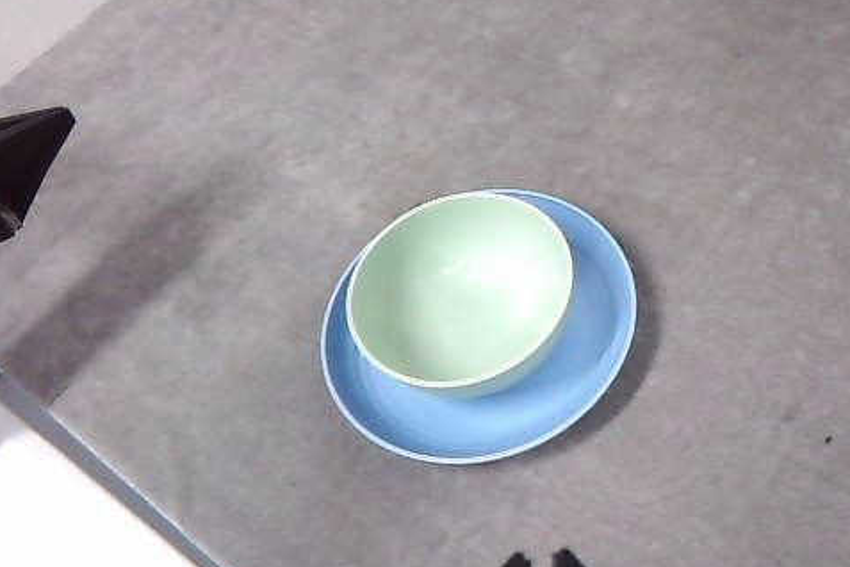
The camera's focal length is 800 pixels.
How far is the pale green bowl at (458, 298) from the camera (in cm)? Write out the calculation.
Physical size ~ 12.6 cm
Edge pixels: (427, 388), (492, 195)
Size in the image = sqrt((492 - 427)**2 + (388 - 195)**2) = 204 px
Depth = focal length * physical size / size in the image = 800 * 12.6 / 204 = 49.4 cm
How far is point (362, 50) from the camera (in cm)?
67.2
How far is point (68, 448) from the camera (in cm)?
53.6
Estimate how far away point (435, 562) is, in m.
0.454
